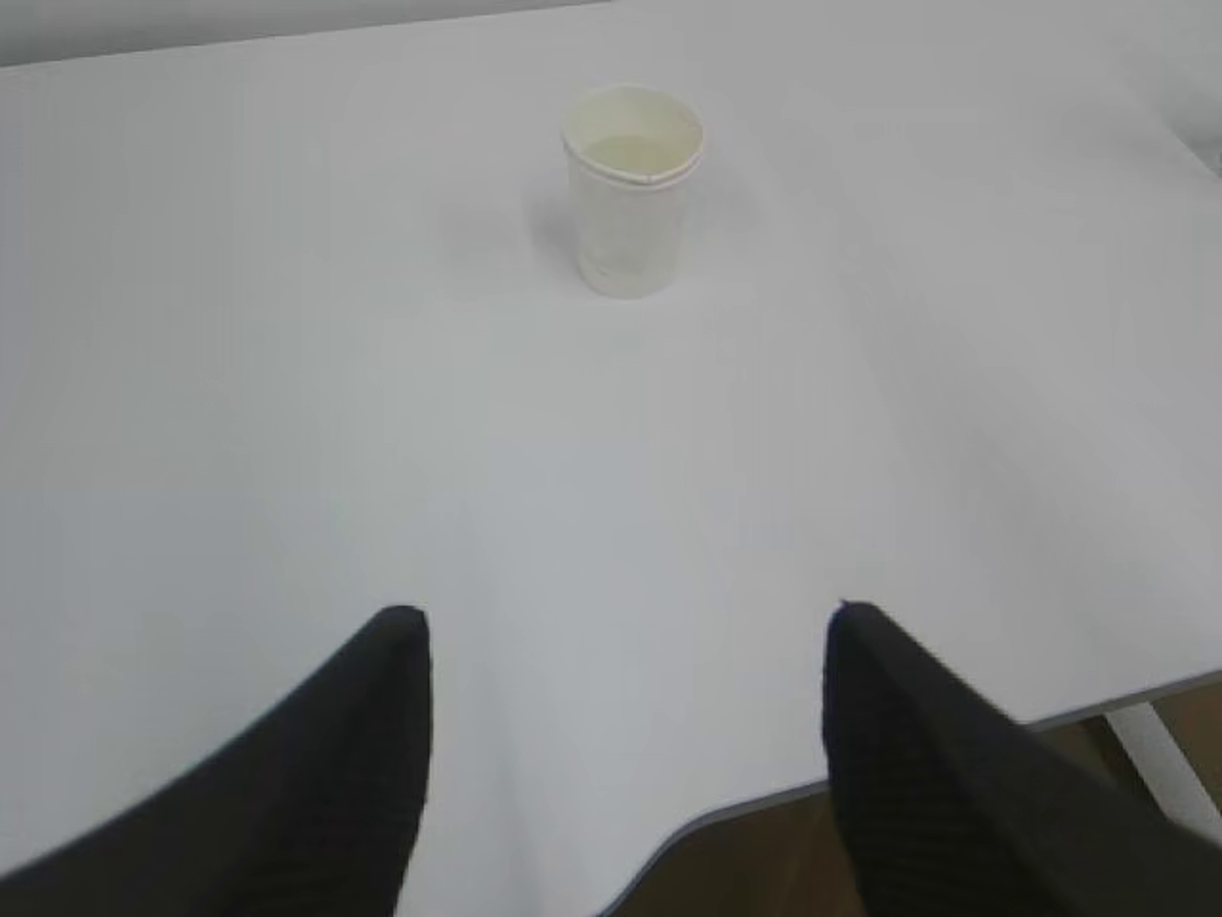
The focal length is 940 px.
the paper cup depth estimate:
17.2 in
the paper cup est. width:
2.2 in
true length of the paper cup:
4.1 in
